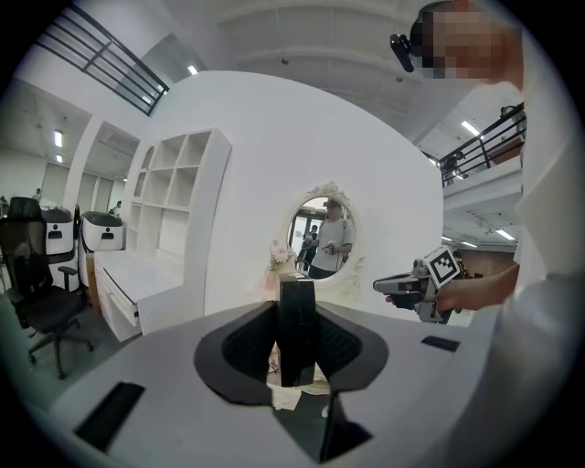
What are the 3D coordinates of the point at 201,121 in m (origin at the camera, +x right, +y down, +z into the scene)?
(-0.981, -1.239, 1.097)

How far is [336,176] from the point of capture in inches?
35.71

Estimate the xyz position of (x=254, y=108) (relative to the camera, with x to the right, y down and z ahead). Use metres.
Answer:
(-0.349, -1.201, 1.023)

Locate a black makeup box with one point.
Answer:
[297,314]

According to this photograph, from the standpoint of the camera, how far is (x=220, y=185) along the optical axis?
3.337 feet

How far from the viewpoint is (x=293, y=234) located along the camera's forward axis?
37.14 inches

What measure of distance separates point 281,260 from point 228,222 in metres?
0.536

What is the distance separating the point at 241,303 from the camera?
0.964 metres

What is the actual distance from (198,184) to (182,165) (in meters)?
0.299

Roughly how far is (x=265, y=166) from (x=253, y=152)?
0.185 meters

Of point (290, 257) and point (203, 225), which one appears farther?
point (203, 225)

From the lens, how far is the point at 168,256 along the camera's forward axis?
1.046 metres

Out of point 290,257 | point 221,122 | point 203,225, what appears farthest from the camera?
point 221,122

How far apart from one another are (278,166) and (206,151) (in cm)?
53.1

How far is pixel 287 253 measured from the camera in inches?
31.23

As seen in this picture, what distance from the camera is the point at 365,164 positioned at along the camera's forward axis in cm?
88.9

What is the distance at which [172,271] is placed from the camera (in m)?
0.868

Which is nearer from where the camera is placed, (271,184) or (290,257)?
(290,257)
